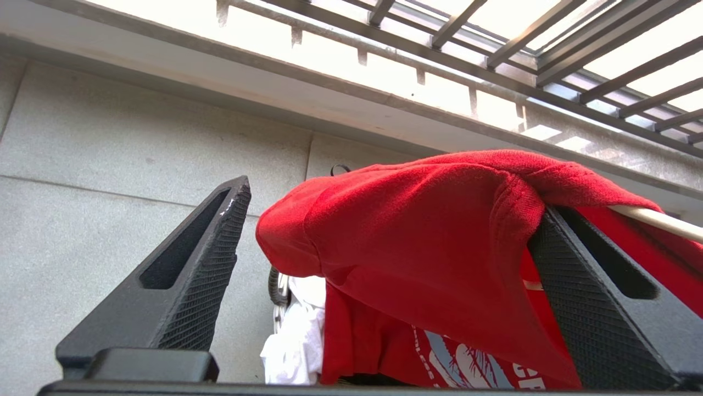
From point [303, 167], how far is point [366, 344]?
Options: 51 cm | 110 cm | 236 cm
Answer: 51 cm
From where this photo was taken, how far away is point [5, 318]?
Options: 121 cm | 224 cm | 65 cm
Answer: 65 cm
So how far away from us is point [98, 130] in this picture?
Options: 76 cm | 44 cm
Answer: 76 cm
Figure out whether point [366, 344] or point [18, 153] is nearer the camera.
Options: point [366, 344] | point [18, 153]
Answer: point [366, 344]
For this image, determine the depth of point [303, 167].
Options: 159 cm | 281 cm | 90 cm
Answer: 90 cm
